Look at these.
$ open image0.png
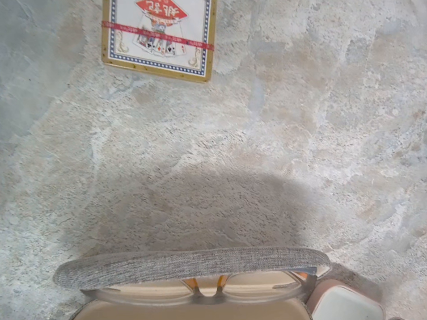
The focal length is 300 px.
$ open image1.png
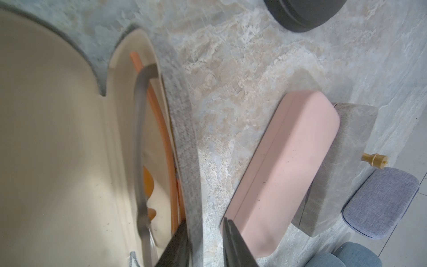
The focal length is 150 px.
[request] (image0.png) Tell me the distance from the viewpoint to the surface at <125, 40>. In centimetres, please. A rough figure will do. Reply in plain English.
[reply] 18 centimetres from the camera.
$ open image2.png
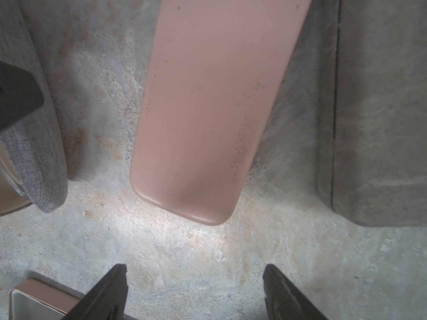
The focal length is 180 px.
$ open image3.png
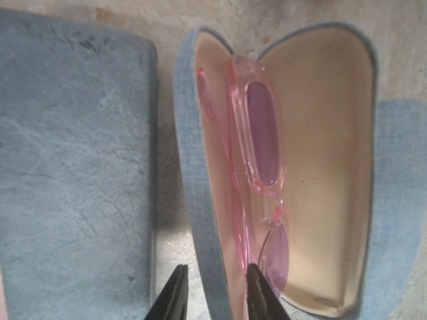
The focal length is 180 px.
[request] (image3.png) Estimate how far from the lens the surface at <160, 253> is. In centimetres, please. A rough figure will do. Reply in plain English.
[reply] Around 13 centimetres.
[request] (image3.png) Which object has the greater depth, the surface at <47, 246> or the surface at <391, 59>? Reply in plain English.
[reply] Farther: the surface at <391, 59>
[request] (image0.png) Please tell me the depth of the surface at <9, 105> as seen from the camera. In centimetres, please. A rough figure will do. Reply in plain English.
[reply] Close to 20 centimetres.
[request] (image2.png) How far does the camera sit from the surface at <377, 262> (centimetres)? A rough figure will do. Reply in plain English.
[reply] 14 centimetres from the camera.
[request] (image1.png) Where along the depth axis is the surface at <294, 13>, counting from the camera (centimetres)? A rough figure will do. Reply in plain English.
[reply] That's 11 centimetres.
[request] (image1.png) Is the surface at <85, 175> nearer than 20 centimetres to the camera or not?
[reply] Yep
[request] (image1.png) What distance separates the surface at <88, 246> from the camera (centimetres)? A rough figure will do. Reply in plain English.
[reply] Somewhere near 10 centimetres.
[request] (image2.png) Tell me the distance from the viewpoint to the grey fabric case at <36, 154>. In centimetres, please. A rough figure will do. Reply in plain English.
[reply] 9 centimetres from the camera.
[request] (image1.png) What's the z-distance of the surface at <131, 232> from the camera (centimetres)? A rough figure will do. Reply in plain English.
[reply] It's 11 centimetres away.
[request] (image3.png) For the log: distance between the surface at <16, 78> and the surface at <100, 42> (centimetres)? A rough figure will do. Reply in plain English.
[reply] About 4 centimetres apart.
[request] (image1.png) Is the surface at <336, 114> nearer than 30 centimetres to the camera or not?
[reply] Yep
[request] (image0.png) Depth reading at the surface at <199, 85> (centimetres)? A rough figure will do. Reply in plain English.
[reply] 20 centimetres, roughly.
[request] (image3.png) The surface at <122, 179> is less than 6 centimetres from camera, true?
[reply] Nope
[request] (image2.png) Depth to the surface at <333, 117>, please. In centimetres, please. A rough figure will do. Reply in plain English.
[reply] Roughly 11 centimetres from the viewpoint.
